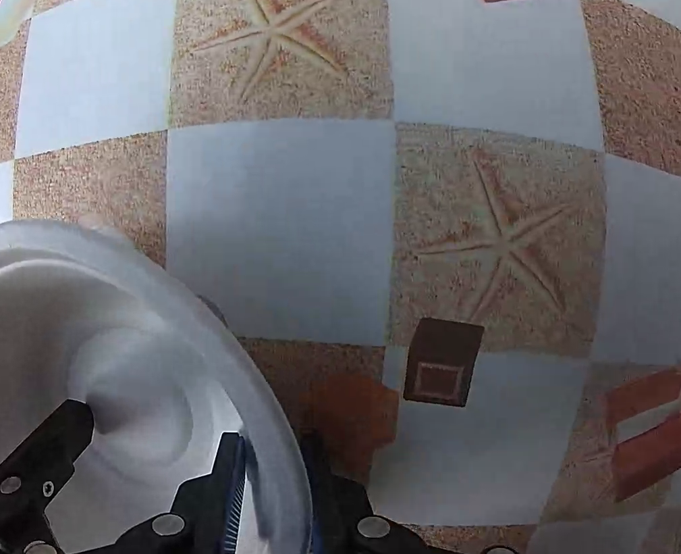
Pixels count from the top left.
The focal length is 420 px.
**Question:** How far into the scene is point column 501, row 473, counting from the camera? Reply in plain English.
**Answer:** Around 4.6 inches.

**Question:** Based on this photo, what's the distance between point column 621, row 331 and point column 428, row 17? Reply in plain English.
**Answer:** Estimated: 4.3 inches.

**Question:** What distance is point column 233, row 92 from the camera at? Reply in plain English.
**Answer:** Looks like 4.3 inches.

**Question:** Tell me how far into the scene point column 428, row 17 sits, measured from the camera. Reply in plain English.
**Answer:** Its depth is about 4.1 inches.

